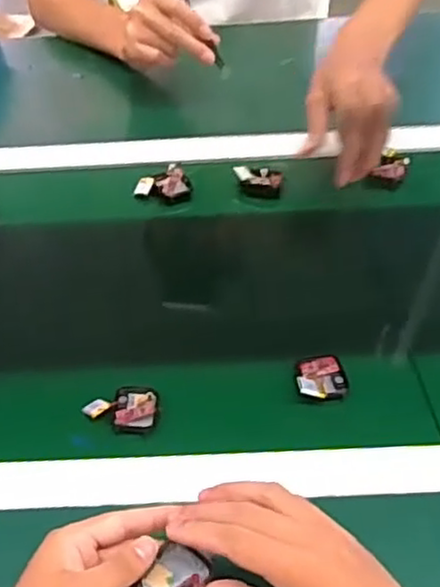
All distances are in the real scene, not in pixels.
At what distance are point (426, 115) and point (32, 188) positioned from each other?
1564 millimetres

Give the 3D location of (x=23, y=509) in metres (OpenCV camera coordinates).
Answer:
(-0.144, 0.158, 0.467)

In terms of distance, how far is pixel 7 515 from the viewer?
46.0 centimetres

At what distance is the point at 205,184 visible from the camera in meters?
0.758

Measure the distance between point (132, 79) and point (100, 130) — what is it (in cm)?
9.7

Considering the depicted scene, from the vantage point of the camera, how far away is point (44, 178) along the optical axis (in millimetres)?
761

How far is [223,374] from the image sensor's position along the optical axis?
0.576 meters

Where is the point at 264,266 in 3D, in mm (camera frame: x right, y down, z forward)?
(71, -40, 1236)

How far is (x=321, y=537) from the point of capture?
36.8 cm

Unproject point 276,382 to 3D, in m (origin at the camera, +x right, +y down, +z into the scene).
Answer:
(0.046, 0.076, 0.577)

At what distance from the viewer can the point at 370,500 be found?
1.614ft

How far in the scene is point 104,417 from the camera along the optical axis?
531 mm

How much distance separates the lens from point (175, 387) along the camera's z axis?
55.4 centimetres

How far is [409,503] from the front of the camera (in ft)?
1.615

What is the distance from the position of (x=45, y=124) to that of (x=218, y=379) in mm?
457
